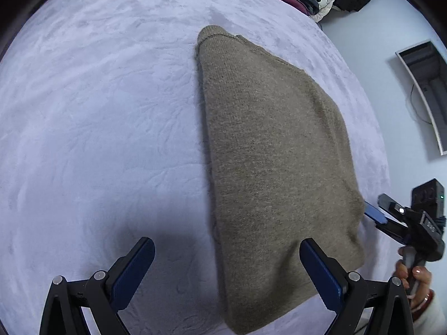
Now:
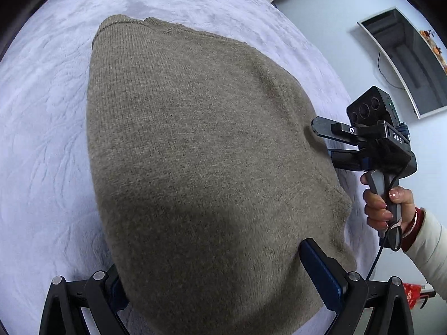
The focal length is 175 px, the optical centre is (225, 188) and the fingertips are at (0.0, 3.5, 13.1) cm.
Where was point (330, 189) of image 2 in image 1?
[351, 190]
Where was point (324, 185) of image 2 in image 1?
[347, 186]
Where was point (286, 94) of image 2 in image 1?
[329, 116]
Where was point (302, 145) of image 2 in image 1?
[336, 153]
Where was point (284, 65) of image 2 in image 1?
[328, 91]
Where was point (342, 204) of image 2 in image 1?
[359, 203]
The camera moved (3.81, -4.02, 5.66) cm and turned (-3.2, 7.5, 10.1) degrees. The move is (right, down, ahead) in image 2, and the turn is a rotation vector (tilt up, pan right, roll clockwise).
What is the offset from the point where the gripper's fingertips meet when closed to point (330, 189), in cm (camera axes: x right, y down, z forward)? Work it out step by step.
Same point in image 1: (351, 190)
Lens distortion: too large to triangulate
Depth ≈ 14.5 cm
Right of the camera ≈ 10.0 cm
Down from the camera ≈ 0.1 cm
Offset = (right, down, depth) - fingertips = (10.0, 0.1, 14.5) - (0.0, 3.5, 13.1) = (10.0, -3.4, 1.4) cm
Is that point where the fingertips would close? no
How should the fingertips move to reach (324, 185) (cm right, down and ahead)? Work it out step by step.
Same point in image 1: (347, 186)
Lens distortion: too large to triangulate
Depth ≈ 14.0 cm
Right of the camera ≈ 8.9 cm
Down from the camera ≈ -0.3 cm
Offset = (right, down, depth) - fingertips = (8.9, -0.3, 14.0) - (0.0, 3.5, 13.1) = (8.9, -3.8, 0.9) cm
Is that point where the fingertips would close? no
